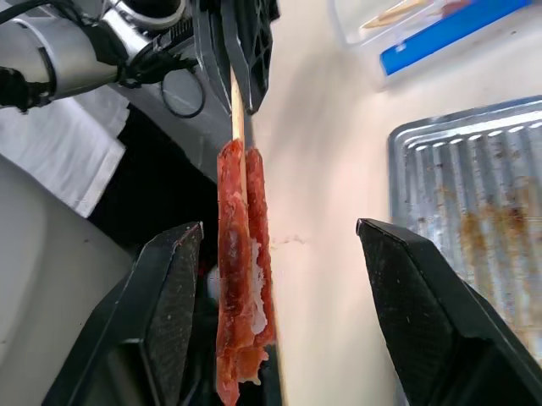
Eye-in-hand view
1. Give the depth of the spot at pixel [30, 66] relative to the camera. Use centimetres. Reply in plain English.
The camera is separated from the spot at pixel [30, 66] by 24.9 centimetres.
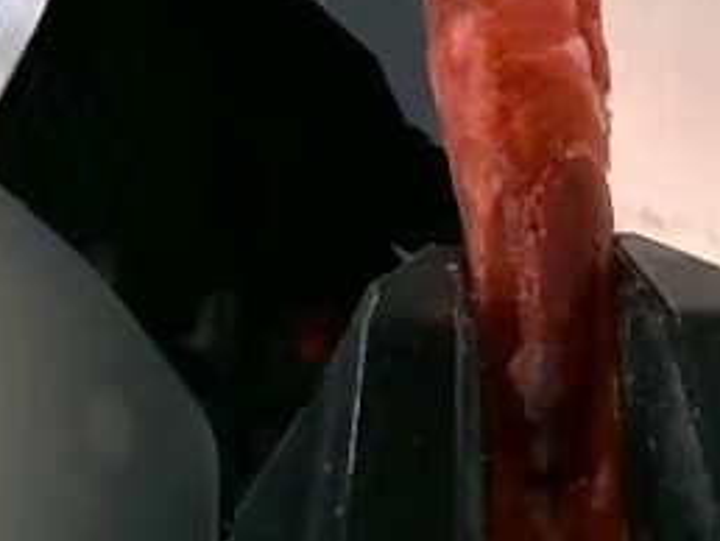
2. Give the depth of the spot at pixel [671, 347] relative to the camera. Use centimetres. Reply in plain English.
The camera is separated from the spot at pixel [671, 347] by 7.5 centimetres.
